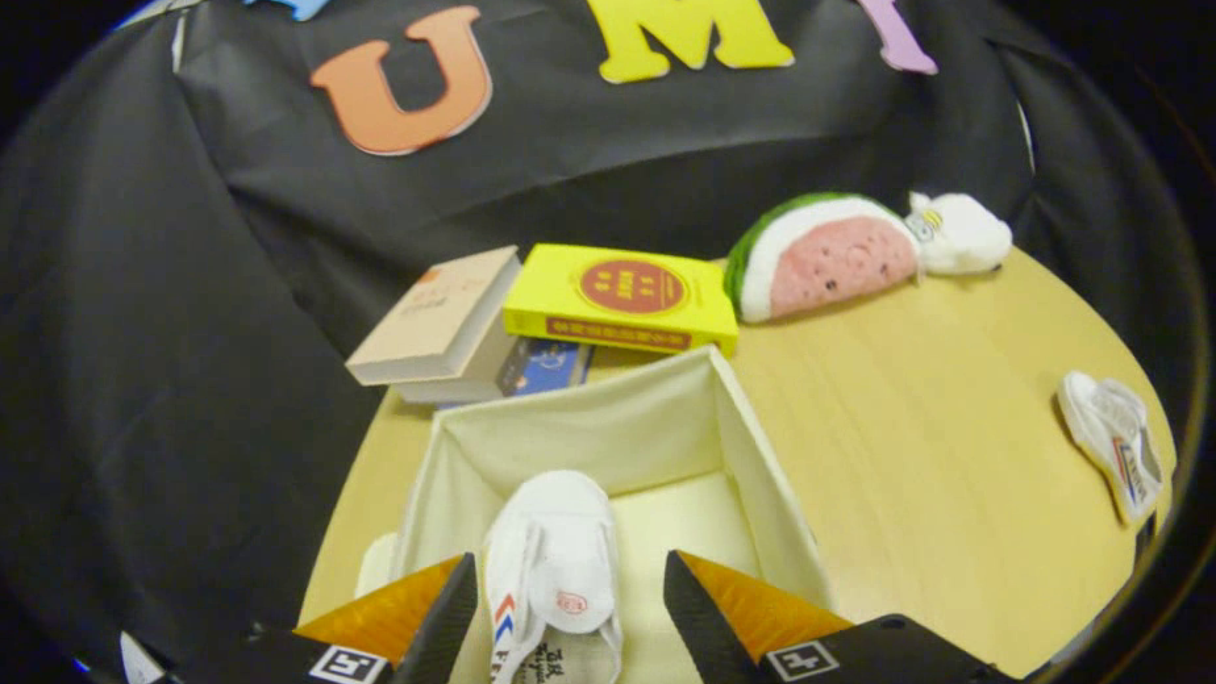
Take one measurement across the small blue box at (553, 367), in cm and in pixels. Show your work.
Actual size ≈ 9.4 cm
Edge pixels: (504, 367), (588, 367)
Apparent size = 588 − 504 = 84 px
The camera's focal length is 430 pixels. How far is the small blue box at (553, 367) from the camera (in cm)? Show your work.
Distance from the camera = focal length × actual size / apparent size = 430 × 9.4 / 84 = 48.1 cm
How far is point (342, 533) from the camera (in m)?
0.398
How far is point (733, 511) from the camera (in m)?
0.317
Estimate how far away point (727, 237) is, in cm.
68.5
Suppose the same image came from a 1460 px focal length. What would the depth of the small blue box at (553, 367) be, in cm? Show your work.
Distance from the camera = focal length × actual size / apparent size = 1460 × 9.4 / 84 = 163.4 cm
